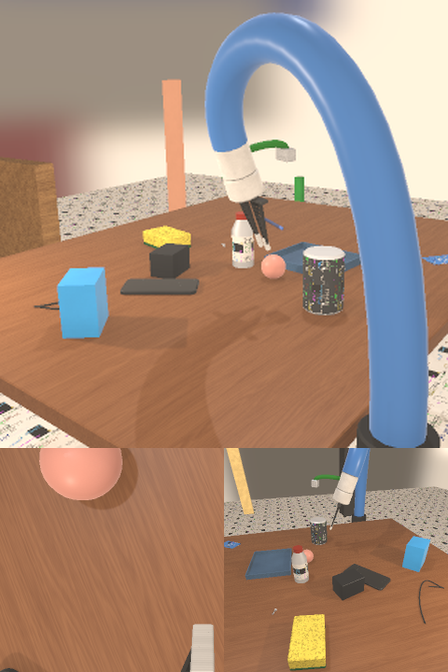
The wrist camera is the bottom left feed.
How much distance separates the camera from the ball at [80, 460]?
22.0 cm
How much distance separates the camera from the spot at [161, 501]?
26.0 cm
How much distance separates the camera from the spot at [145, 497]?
26.3 cm
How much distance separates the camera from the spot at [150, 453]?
25.7 cm
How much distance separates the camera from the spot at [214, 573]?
25.6 cm
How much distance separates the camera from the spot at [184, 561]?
26.1 cm
